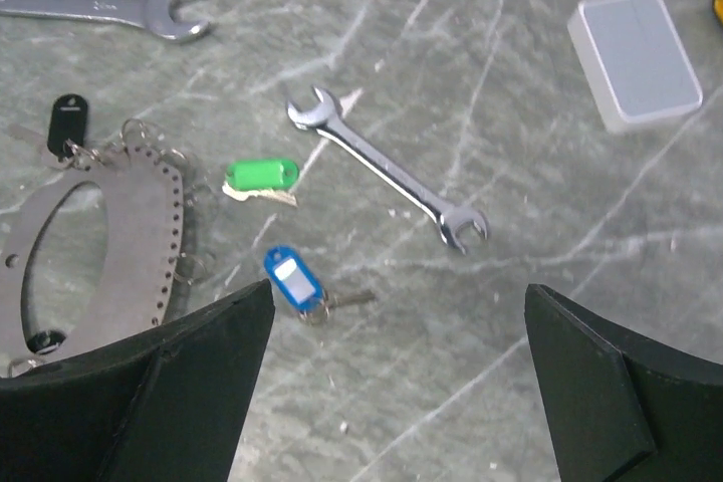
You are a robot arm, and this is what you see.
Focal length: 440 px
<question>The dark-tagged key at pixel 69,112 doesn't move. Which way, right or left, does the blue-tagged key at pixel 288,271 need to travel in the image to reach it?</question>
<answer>left</answer>
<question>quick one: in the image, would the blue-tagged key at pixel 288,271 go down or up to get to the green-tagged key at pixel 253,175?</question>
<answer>up</answer>
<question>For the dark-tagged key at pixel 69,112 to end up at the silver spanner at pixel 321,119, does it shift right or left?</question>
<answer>right</answer>
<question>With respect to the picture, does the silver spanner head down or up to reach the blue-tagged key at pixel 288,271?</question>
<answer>down</answer>
